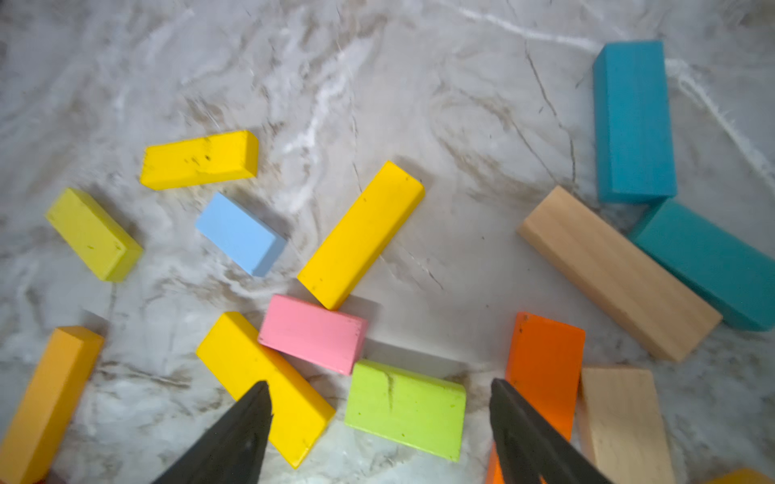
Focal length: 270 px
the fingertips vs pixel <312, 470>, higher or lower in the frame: Higher.
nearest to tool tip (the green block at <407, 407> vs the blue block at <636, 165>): The green block.
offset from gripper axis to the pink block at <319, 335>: Left 37mm and down 27mm.
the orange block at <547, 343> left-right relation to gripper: Right.
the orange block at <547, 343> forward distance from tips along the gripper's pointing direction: 37mm.
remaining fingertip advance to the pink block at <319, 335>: 54mm.
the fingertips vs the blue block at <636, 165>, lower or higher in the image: Lower.
